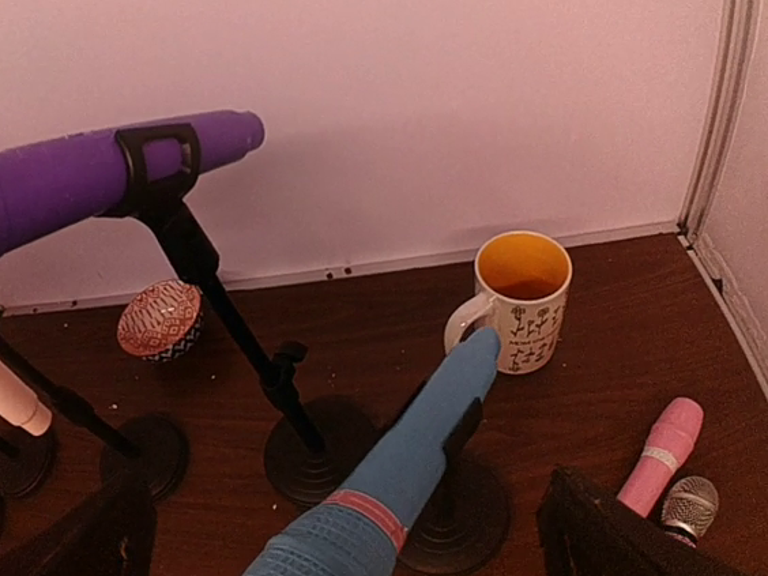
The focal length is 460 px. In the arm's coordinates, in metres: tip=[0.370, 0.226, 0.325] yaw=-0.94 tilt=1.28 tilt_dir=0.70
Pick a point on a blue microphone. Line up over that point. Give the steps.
Blue microphone: at (346, 544)
Where the gripper would land: (390, 557)
Gap right in the picture ≈ -0.013 m
Gap up in the picture ≈ 0.004 m
Picture right, in the arm's axes = (cos(yaw), sin(yaw)) = (cos(-0.94), sin(-0.94)) = (0.590, -0.808)
Picture up, in the arm's axes = (-sin(yaw), cos(yaw)) = (0.808, 0.590)
Move = gap right × picture right + gap up × picture up = -0.013 × (0.590, -0.808) + 0.004 × (0.808, 0.590) = (-0.004, 0.013) m
Goal = tip + move = (0.370, 0.226) + (-0.004, 0.013) = (0.366, 0.239) m
Length of the move = √((-0.004)² + 0.013²) = 0.014 m
Lined up to begin with (within 0.02 m)? 0.014 < 0.02, so yes
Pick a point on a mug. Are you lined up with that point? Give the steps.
Mug: at (520, 266)
Where the gripper would land: (390, 557)
Gap right in the picture ≈ 0.125 m
Gap up in the picture ≈ 0.276 m
Picture right, in the arm's axes = (cos(yaw), sin(yaw)) = (cos(-0.94), sin(-0.94)) = (0.590, -0.808)
Picture up, in the arm's axes = (-sin(yaw), cos(yaw)) = (0.808, 0.590)
Move = gap right × picture right + gap up × picture up = 0.125 × (0.590, -0.808) + 0.276 × (0.808, 0.590) = (0.297, 0.062) m
Goal = tip + move = (0.370, 0.226) + (0.297, 0.062) = (0.667, 0.288) m
Length of the move = √(0.297² + 0.062²) = 0.303 m
Lined up (within 0.02 m)? 0.303 ≥ 0.02, so no
